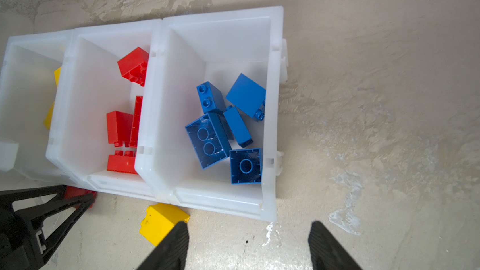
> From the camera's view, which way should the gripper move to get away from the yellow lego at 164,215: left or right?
right
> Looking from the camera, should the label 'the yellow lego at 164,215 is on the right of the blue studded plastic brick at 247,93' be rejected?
yes
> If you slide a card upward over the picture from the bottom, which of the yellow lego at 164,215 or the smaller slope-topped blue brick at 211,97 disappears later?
the smaller slope-topped blue brick
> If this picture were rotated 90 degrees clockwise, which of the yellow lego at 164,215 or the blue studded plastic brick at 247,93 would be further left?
the yellow lego
